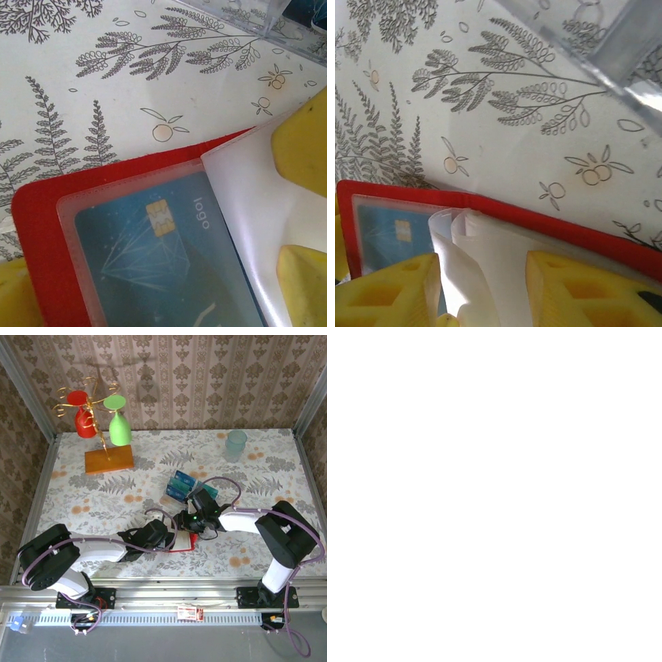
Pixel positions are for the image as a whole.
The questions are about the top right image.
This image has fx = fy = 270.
[request] In this image, which is closer: the spot at (443,240) or the spot at (561,194)?
[reply] The spot at (561,194)
[request] Depth estimate for the spot at (521,78), please. Measure in m.
[reply] 0.092 m
[request] Please tell me the depth of the white plastic leaves at (464,238) as seen from the camera. Measure in m.
[reply] 0.111 m
[request] By how much does the camera's distance to the spot at (418,61) exceed its distance to the spot at (592,189)? Measure in m.
[reply] 0.037 m
[request] Compared with the spot at (582,226), is the spot at (421,246) farther from the camera? True or false?
[reply] True
[request] Next, the distance between the spot at (418,61) and the white plastic leaves at (464,238). Measure in m.
[reply] 0.083 m
[request] The spot at (443,240) to the spot at (561,194), how far? Measure in m.
[reply] 0.056 m
